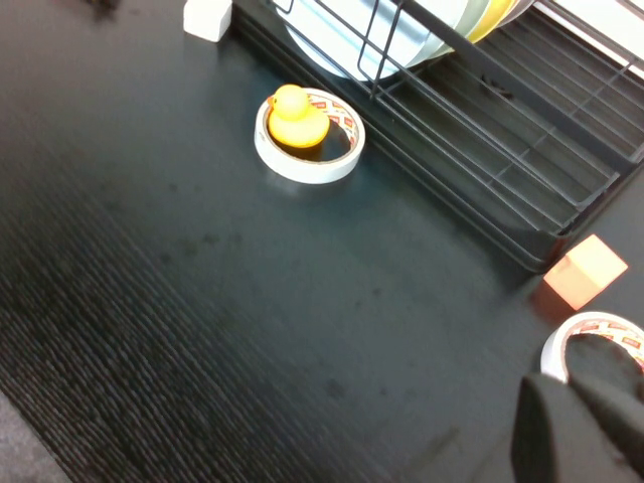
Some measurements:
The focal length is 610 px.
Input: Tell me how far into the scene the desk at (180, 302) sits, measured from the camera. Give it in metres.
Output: 0.424
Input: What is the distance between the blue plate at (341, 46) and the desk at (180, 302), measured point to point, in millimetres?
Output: 290
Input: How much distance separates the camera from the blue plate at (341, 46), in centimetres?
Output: 56.5
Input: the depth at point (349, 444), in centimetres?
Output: 39.4
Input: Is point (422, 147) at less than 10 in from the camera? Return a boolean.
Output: false
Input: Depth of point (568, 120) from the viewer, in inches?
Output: 16.0
